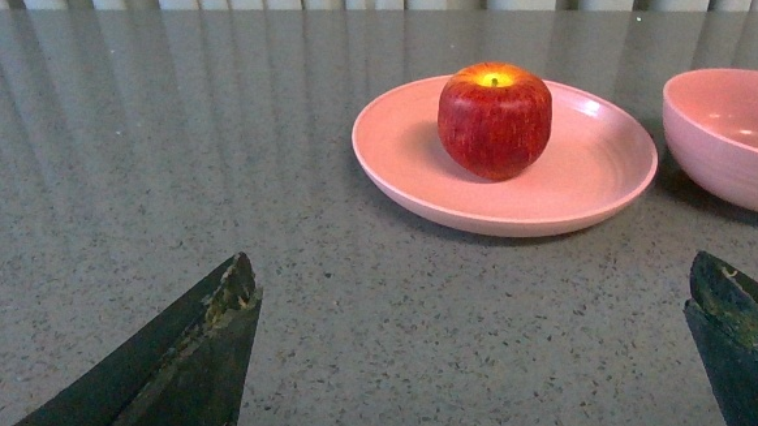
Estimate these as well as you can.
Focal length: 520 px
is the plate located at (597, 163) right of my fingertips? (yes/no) yes
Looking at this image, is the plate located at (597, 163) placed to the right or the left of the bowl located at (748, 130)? left
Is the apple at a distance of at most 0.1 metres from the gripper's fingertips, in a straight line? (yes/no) no
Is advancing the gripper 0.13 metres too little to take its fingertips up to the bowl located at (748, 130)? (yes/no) yes
